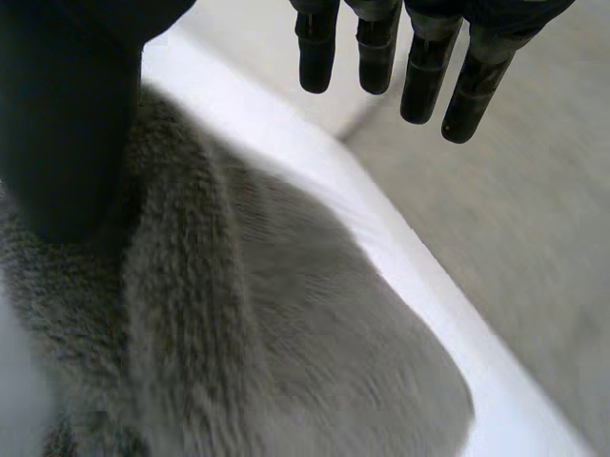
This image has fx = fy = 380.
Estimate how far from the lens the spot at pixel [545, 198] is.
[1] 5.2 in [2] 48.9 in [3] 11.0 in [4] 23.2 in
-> 4
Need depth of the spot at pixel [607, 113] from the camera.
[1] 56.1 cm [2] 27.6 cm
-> 1
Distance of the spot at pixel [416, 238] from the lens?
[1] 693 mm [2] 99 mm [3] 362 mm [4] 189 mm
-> 1
